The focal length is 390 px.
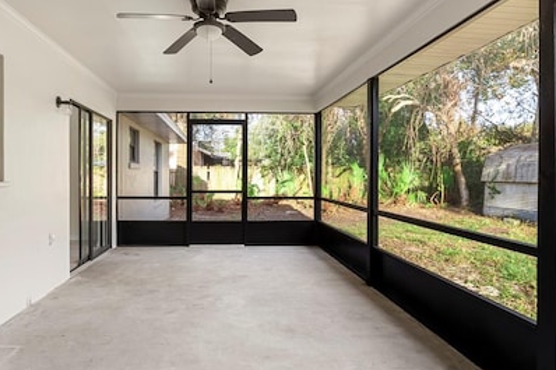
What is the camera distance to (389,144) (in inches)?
190

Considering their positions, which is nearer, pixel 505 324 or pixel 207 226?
pixel 505 324

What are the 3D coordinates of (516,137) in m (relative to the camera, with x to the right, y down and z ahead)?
(1.78, -0.36, 3.12)

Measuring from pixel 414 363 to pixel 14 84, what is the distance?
3.93 metres

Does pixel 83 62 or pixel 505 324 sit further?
pixel 83 62

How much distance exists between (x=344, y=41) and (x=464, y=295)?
2.73 meters

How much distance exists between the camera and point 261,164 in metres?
7.30

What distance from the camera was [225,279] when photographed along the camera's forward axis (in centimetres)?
481

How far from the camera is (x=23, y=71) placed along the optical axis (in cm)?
350

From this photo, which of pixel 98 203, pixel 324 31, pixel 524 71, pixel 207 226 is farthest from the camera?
pixel 207 226

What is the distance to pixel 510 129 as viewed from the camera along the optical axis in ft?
10.6

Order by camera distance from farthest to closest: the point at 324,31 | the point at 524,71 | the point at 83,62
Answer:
the point at 83,62, the point at 324,31, the point at 524,71

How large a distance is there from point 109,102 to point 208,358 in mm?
4954

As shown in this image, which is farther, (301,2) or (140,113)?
(140,113)

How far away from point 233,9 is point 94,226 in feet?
13.3

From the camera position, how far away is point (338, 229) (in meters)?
6.19

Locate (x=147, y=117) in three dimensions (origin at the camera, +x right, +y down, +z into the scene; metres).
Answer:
(-2.44, -1.24, 7.16)

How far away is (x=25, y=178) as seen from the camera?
11.7 ft

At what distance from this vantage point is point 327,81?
6.12 m

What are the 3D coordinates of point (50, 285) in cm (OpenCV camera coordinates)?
(-247, 109, 411)

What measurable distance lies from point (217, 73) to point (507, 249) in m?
4.14

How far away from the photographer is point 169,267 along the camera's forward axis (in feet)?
17.6

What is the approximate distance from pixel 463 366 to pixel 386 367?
0.53 meters
